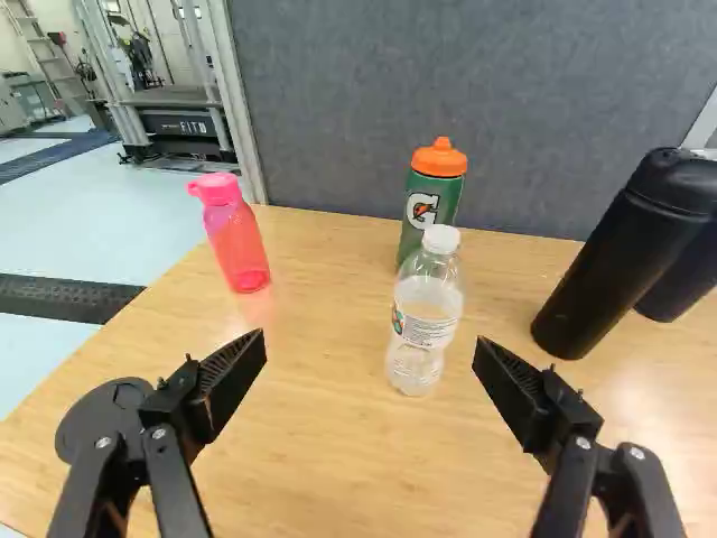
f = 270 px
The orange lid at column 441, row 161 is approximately 6.6 centimetres in width.
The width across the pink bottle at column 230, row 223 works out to 6.4 centimetres.
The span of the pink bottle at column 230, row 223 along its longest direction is 17.8 centimetres.
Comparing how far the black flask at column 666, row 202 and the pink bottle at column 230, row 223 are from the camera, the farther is the pink bottle.
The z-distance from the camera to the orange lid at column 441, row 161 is 32.1 centimetres.
